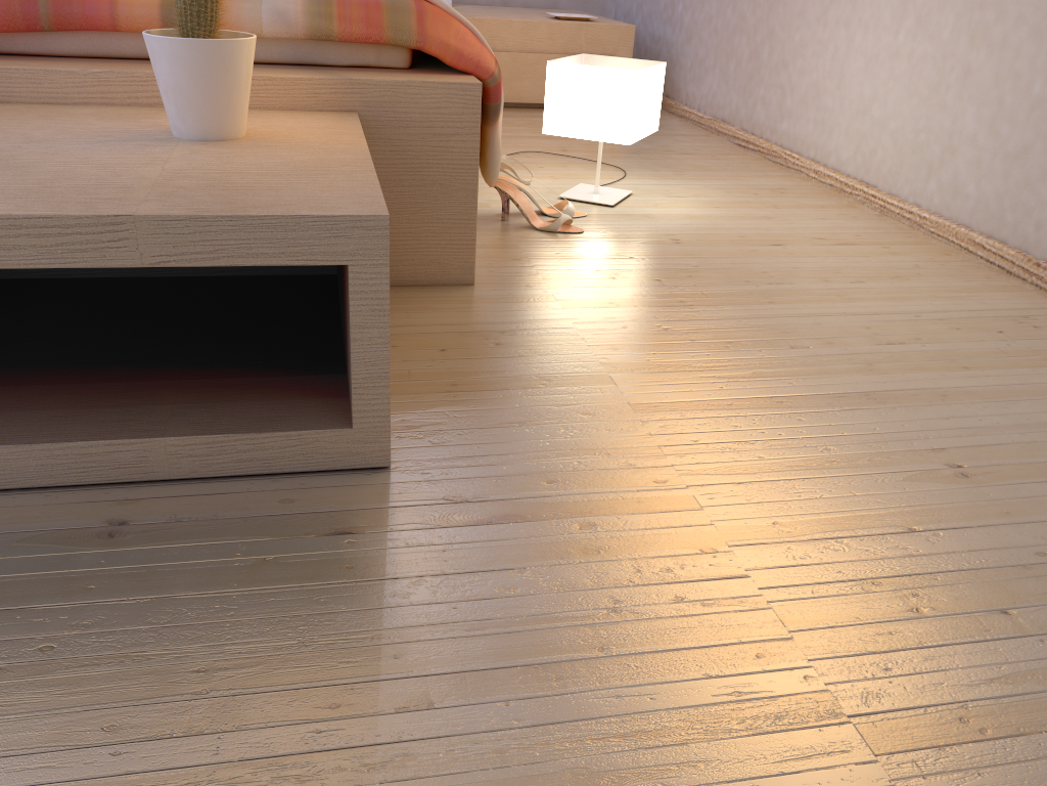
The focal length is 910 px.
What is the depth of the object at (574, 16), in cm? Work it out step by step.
Opposite edges: (547, 15), (597, 17)
Actual size ~ 20.0 cm
Size in pixels = sqrt((597 - 547)**2 + (17 - 15)**2) = 50 px
Distance = focal length * actual size / size in pixels = 910 * 20.0 / 50 = 364.0 cm
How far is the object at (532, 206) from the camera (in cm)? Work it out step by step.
Opposite edges: (495, 181), (582, 232)
Actual size ~ 22.7 cm
Size in pixels = sqrt((582 - 495)**2 + (232 - 181)**2) = 101 px
Distance = focal length * actual size / size in pixels = 910 * 22.7 / 101 = 204.5 cm
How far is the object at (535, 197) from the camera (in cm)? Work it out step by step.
Opposite edges: (500, 162), (580, 218)
Actual size ~ 22.9 cm
Size in pixels = sqrt((580 - 500)**2 + (218 - 162)**2) = 98 px
Distance = focal length * actual size / size in pixels = 910 * 22.9 / 98 = 212.6 cm
